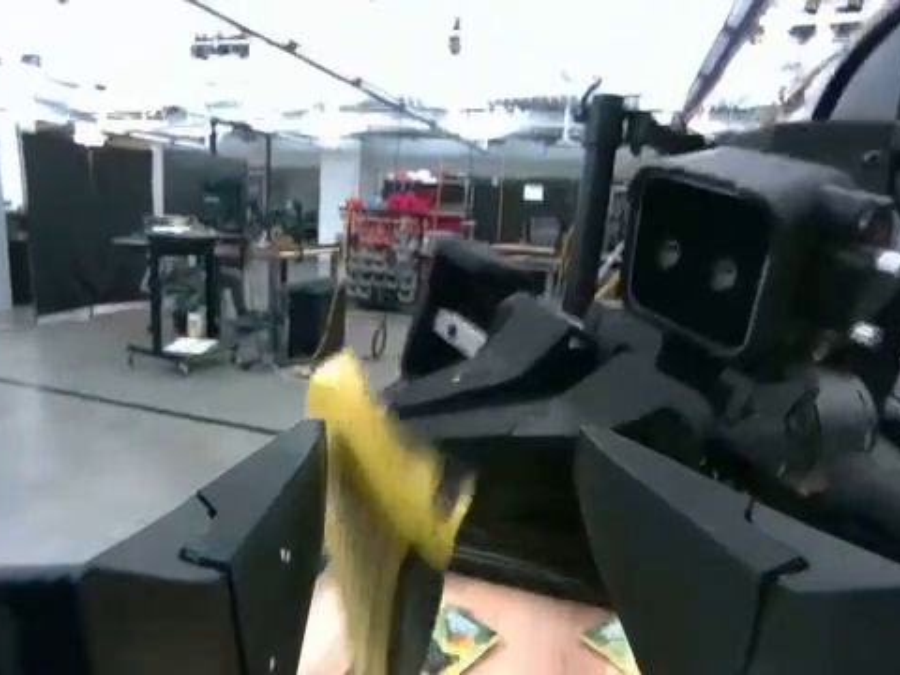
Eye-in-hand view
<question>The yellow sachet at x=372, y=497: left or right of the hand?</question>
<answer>left</answer>
